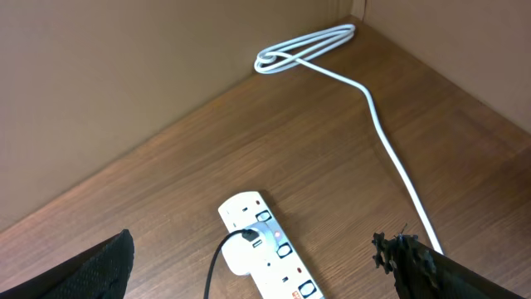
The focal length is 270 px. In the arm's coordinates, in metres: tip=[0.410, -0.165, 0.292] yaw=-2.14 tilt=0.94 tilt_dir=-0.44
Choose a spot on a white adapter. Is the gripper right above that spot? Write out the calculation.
White adapter: at (264, 257)
Where the gripper would land: (300, 282)
Error right in the picture: about -0.042 m
Error up in the picture: about 0.025 m
Picture right, in the arm's axes = (cos(yaw), sin(yaw)) = (cos(-2.14), sin(-2.14)) = (-0.539, -0.842)
Picture up, in the arm's axes = (-sin(yaw), cos(yaw)) = (0.842, -0.539)
Move = error right * picture right + error up * picture up = -0.042 * (-0.539, -0.842) + 0.025 * (0.842, -0.539) = (0.044, 0.022) m
New position = tip + move = (0.410, -0.165) + (0.044, 0.022) = (0.454, -0.143) m
Length of the move = sqrt(0.044^2 + 0.022^2) = 0.049 m
Lined up (within 0.02 m)? 0.049 >= 0.02, so no
